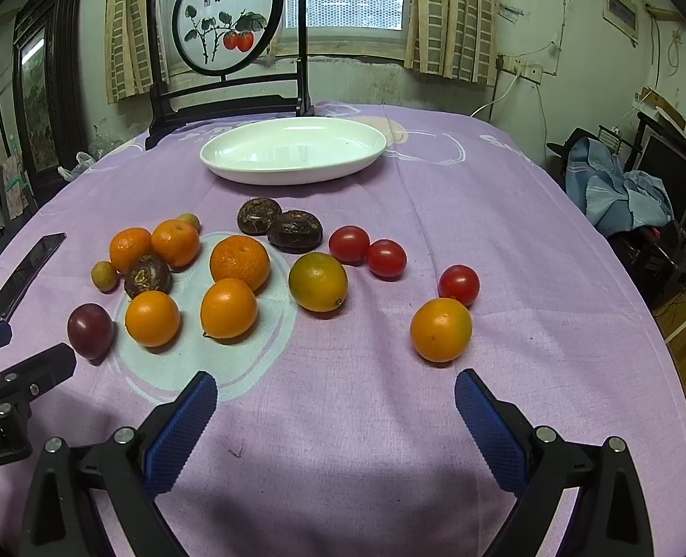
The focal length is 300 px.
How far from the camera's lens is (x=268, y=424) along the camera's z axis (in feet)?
0.456

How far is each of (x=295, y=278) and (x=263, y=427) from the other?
3.64 inches

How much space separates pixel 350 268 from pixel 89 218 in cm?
37.2

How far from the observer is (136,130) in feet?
3.517

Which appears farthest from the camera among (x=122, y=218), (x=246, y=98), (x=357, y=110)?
(x=357, y=110)

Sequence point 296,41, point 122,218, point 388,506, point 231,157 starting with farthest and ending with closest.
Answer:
point 296,41 → point 231,157 → point 122,218 → point 388,506

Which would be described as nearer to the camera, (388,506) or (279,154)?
(388,506)

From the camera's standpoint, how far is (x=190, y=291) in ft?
0.682

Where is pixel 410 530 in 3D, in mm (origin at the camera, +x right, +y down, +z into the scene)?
(33, 117, 98)

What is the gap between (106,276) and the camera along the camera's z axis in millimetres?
195

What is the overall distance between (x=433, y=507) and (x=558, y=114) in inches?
58.56

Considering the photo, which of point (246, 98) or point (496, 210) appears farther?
point (246, 98)

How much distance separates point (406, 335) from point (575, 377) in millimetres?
129

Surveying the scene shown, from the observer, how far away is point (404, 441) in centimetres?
13.4

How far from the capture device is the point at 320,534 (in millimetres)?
97

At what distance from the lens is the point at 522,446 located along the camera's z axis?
5.9 centimetres

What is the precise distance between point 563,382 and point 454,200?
0.751 feet

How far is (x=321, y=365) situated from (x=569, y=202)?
0.447 meters

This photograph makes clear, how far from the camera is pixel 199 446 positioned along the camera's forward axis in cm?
12.4

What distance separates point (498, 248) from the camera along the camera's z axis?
24.8 cm

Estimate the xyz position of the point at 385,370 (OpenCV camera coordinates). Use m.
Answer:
(0.025, 0.054, 0.166)

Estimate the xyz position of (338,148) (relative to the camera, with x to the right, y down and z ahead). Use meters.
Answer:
(-0.007, -0.197, 0.416)
